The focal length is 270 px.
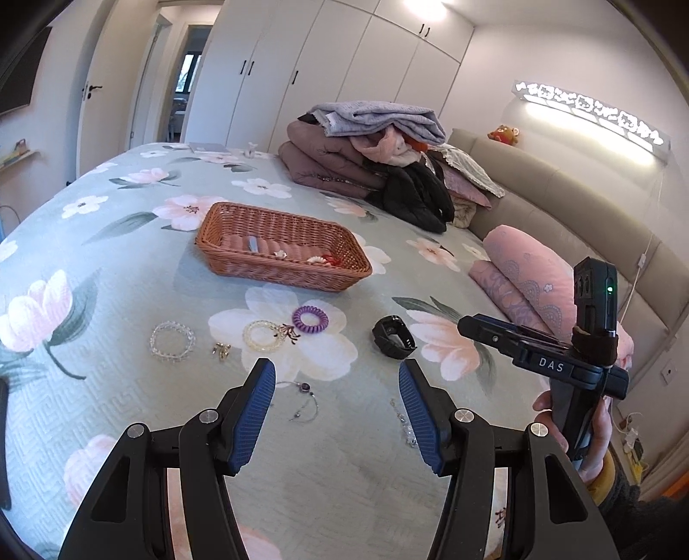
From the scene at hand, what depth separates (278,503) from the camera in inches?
6.62

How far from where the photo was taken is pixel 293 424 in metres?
0.239

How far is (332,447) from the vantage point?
9.04 inches

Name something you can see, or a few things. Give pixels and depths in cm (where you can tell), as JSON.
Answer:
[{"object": "clear bead bracelet", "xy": [172, 342]}, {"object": "black watch", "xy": [394, 336]}, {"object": "yellowish bead bracelet", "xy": [262, 336]}, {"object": "purple pendant", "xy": [305, 387], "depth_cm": 27.6}, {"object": "brown wicker basket", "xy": [275, 271], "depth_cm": 38.2}, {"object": "purple coil hair tie", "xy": [310, 318]}]

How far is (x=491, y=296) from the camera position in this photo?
2.219 ft

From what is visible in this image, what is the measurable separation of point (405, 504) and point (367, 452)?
70mm

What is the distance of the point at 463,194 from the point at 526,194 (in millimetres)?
355

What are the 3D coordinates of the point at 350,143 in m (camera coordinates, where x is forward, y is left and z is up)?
(0.849, -0.040, 0.544)

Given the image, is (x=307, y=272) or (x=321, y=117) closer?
(x=307, y=272)

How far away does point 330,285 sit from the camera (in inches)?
16.57

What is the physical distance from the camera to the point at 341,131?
2.653 ft

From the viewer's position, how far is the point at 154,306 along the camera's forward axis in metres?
0.282

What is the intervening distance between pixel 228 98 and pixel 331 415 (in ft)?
6.898

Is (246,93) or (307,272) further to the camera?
(246,93)

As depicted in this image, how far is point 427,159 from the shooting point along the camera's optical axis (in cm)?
102.7

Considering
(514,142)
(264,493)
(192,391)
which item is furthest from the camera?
(514,142)

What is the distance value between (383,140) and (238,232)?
62.7cm

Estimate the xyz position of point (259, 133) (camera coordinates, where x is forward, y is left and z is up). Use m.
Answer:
(1.696, 0.606, 1.222)
